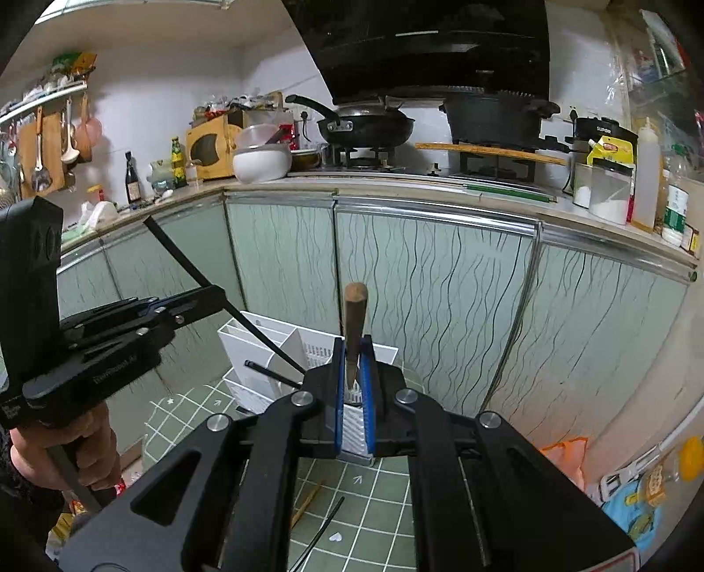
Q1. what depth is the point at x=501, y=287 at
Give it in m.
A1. 0.485 m

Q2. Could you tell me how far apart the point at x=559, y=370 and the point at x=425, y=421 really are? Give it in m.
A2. 0.621 m

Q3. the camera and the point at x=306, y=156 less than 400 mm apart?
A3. no

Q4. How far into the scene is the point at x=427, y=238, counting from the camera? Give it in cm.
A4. 53.5 cm

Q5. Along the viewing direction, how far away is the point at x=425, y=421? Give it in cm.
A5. 6.8 cm

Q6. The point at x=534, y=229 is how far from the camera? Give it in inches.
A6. 15.8 in

